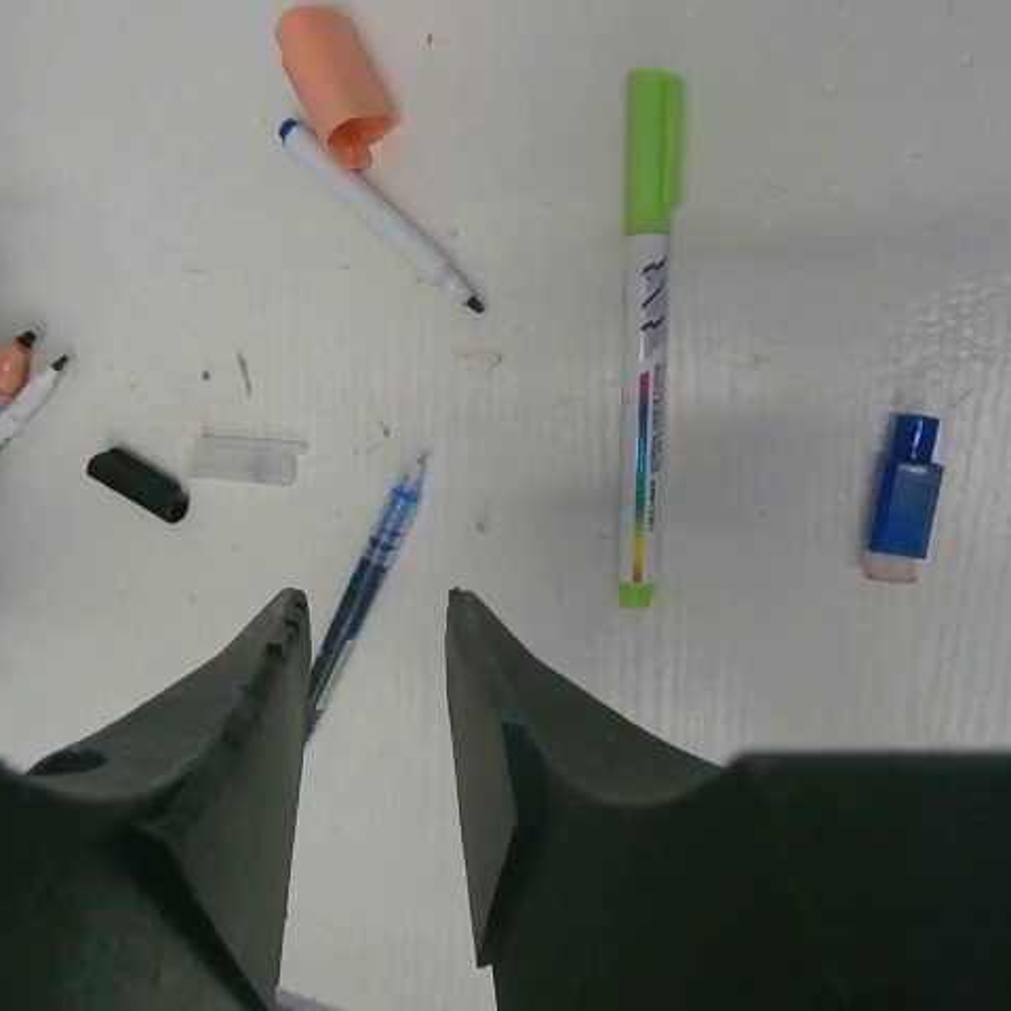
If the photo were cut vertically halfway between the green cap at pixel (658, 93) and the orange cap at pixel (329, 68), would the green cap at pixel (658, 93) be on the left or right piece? right
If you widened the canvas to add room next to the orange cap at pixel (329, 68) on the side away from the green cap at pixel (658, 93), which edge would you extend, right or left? left
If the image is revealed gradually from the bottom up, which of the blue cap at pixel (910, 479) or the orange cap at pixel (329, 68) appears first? the blue cap
